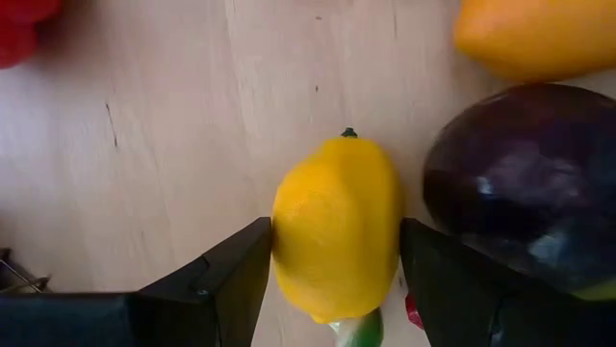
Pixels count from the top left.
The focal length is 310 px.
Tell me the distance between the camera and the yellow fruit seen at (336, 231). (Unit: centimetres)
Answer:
9.8 centimeters.
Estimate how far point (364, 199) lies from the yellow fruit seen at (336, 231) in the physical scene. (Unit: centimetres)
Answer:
1.4 centimeters.
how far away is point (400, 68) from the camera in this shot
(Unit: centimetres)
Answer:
13.4 centimeters.
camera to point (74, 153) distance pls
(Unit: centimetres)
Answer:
15.4 centimeters.
